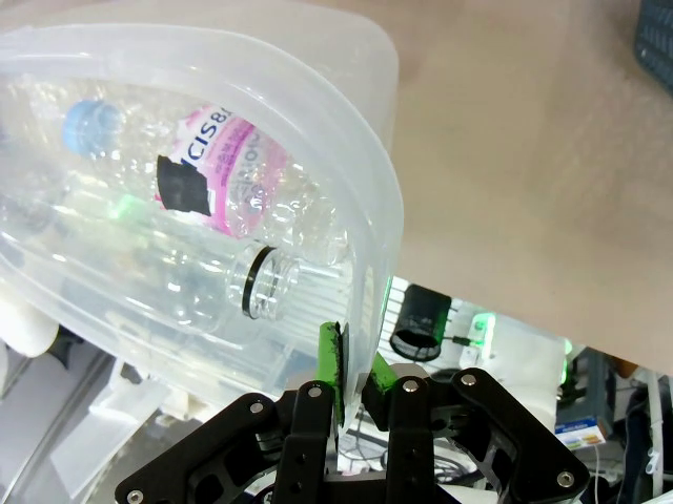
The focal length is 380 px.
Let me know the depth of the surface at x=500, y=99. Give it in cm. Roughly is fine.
25 cm
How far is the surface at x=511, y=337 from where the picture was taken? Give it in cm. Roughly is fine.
50 cm
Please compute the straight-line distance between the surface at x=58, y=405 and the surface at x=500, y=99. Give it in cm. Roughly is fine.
311 cm
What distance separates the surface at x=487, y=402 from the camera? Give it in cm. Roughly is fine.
10 cm
